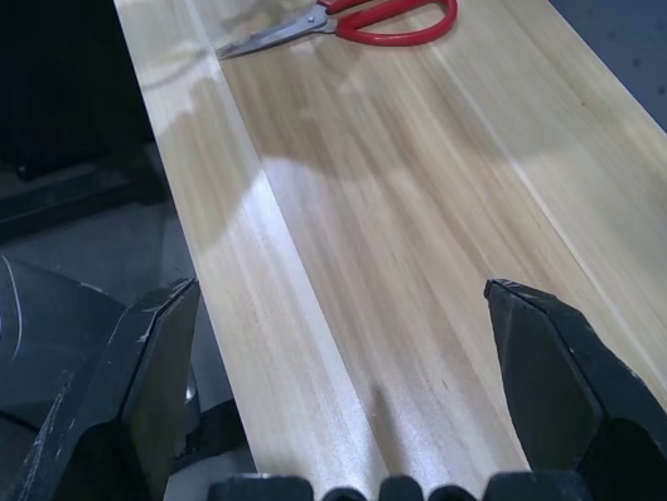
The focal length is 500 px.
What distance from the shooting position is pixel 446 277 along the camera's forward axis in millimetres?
262

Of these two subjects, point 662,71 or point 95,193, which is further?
point 95,193

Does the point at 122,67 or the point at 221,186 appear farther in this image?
the point at 122,67

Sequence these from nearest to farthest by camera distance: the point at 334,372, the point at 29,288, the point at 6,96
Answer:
1. the point at 334,372
2. the point at 29,288
3. the point at 6,96

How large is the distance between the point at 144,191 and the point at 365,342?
81.2 cm

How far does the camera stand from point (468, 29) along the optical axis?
0.353 meters

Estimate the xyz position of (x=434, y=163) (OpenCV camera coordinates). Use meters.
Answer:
(0.058, -0.051, 0.297)

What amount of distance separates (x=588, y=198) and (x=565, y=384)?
231 millimetres

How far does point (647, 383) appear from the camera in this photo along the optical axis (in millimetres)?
241

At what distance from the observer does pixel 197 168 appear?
28.5cm

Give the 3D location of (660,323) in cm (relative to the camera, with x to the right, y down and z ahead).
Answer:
(16.2, 3.7, 25.5)

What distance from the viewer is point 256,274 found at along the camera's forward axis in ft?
0.838

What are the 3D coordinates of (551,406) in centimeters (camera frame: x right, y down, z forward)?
(4.1, 2.9, 9.4)

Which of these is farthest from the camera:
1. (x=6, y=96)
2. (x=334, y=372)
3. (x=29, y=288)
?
(x=6, y=96)

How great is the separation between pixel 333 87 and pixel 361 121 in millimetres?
33

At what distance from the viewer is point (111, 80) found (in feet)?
2.779

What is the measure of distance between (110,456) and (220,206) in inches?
8.06

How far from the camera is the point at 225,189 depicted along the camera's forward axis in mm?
279

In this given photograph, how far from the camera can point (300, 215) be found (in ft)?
0.900

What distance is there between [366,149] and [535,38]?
0.154 metres

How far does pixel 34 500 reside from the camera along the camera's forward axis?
2.50 inches

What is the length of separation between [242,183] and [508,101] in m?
0.175

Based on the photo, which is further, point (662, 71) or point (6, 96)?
point (6, 96)
